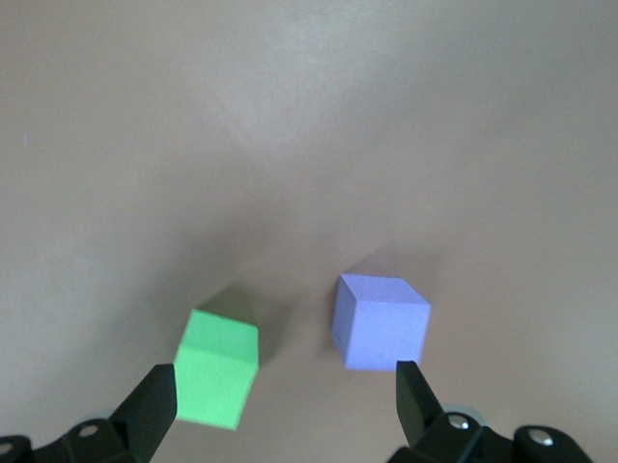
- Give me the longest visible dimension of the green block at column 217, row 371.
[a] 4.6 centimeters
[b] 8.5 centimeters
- b
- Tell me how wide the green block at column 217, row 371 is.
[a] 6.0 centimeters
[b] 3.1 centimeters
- a
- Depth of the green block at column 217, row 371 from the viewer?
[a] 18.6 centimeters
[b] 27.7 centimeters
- b
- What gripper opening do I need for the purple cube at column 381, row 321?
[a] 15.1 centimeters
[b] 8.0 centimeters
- b
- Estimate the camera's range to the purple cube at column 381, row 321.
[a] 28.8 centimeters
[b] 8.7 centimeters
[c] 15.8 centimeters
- a
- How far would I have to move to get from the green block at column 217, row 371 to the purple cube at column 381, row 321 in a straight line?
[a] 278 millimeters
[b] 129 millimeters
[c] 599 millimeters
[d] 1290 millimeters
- b
